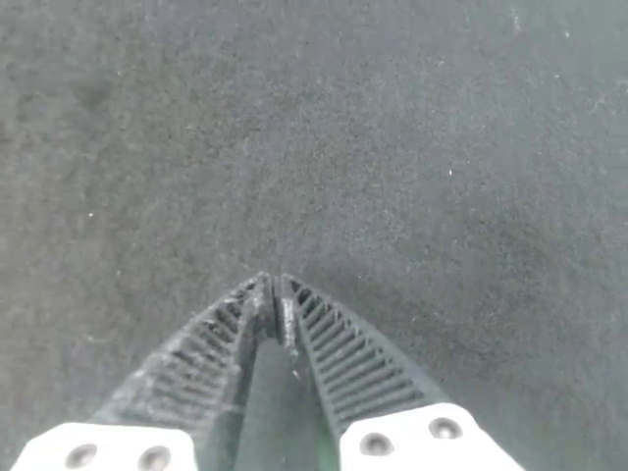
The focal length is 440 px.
Query: how far away is the spot at (330, 252) from the camera in this shot
Result: 6.3 inches
Query: Please compute the straight-line distance between the spot at (330, 359) and the spot at (330, 252).
Result: 2.6 inches
Query: When you look at this picture and think about how far things are from the camera, which would you say is nearer, the spot at (611, 265) or the spot at (426, 355)?
Result: The spot at (426, 355)
Query: Kindly provide the distance between the spot at (426, 355) and the spot at (291, 211).
Result: 2.8 inches
